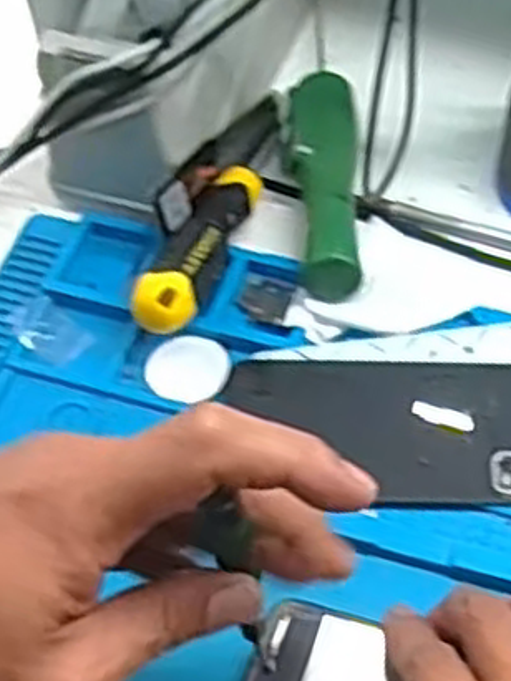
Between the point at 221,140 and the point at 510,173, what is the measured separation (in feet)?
0.474

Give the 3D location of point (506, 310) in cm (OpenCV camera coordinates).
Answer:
(11.9, -1.4, 50.0)

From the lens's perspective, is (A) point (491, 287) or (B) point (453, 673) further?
(A) point (491, 287)

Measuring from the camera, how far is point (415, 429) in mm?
456

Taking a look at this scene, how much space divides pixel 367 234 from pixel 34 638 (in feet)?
1.007

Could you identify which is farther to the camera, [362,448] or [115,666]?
[362,448]

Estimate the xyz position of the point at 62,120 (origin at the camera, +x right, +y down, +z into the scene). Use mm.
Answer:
(-86, -98, 507)

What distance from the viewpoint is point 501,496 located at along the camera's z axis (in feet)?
1.434

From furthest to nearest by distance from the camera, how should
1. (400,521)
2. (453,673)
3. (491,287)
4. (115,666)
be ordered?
(491,287) → (400,521) → (453,673) → (115,666)

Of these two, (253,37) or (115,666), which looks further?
(253,37)

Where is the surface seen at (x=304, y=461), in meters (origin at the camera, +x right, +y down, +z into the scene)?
(0.013, 0.033, 0.291)

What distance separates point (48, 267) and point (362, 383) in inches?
6.52

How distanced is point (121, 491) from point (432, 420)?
0.674ft

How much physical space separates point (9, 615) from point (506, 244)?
336mm

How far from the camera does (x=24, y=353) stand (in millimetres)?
505

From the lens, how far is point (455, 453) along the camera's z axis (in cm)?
44.8

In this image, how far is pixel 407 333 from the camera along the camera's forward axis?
49.5 cm

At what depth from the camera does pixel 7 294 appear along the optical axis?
1.718 ft

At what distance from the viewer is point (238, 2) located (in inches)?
17.87

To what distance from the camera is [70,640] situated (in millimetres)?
297

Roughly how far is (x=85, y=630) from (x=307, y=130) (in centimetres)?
31.3

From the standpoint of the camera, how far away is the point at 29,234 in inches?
21.59

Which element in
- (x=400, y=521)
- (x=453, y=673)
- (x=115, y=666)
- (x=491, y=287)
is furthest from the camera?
(x=491, y=287)
